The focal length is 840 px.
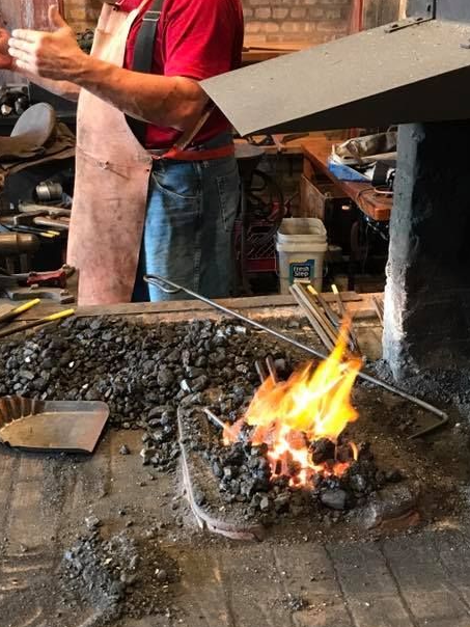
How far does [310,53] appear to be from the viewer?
7.14 ft

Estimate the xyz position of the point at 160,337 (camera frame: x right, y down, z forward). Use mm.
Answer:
(-254, 82, 2872)

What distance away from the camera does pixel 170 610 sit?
185cm

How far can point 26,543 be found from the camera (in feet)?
6.69

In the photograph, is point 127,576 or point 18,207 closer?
point 127,576

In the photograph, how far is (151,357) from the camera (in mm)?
2757

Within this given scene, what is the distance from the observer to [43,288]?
3260 mm

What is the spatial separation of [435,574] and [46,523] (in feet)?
3.09

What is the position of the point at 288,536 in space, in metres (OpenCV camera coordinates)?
(0.13, 0.54, 2.07)

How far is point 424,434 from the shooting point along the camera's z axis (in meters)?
2.46

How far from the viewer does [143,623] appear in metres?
1.81

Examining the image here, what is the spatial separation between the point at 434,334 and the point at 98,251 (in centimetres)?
144

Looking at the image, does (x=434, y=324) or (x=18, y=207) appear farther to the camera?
(x=18, y=207)

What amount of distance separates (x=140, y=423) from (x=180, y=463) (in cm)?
25

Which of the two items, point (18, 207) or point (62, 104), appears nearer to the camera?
point (18, 207)

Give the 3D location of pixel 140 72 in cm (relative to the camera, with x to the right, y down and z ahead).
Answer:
(-34, -87, 300)

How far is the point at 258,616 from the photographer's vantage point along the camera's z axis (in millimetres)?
1831

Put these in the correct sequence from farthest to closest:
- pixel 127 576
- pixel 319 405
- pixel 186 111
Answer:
pixel 186 111 > pixel 319 405 > pixel 127 576

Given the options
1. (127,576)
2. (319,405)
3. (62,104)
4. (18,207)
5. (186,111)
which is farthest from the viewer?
(62,104)

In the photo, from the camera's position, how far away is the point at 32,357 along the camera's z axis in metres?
2.74

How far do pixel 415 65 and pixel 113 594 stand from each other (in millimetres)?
1333

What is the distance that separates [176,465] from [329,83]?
111 centimetres

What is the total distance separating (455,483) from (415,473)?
0.11 meters
